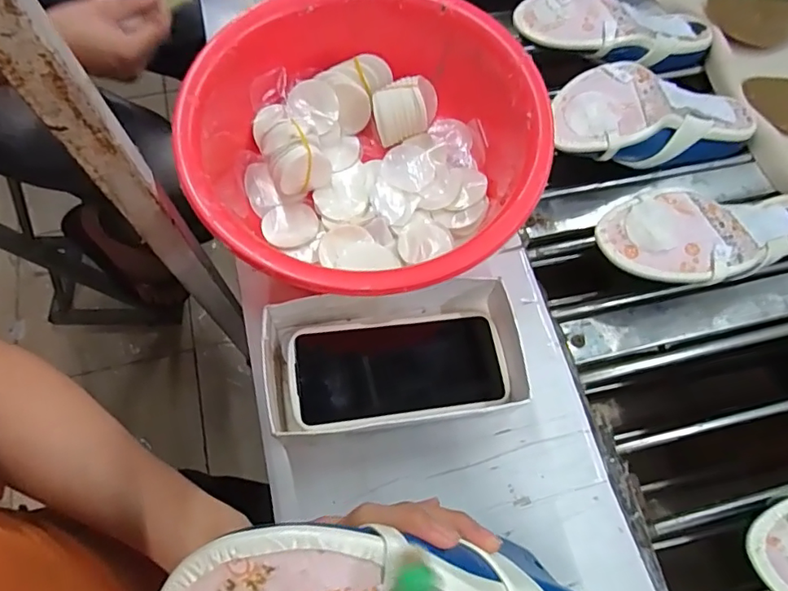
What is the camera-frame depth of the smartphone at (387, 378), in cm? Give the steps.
Opposite edges: (295, 381), (498, 354)
Actual span parallel to the image plane ~ 15.8 cm
Apparent span = sqrt((498 - 295)**2 + (381 - 354)**2) = 205 px
Focal length ~ 530 px
Distance from the camera = focal length * actual span / apparent span = 530 * 15.8 / 205 = 40.8 cm
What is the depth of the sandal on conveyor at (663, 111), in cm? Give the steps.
Opposite edges: (553, 97), (746, 145)
Actual span parallel to the image plane ~ 20.2 cm
Apparent span = sqrt((746 - 553)**2 + (145 - 97)**2) = 199 px
Distance from the camera = focal length * actual span / apparent span = 530 * 20.2 / 199 = 53.8 cm
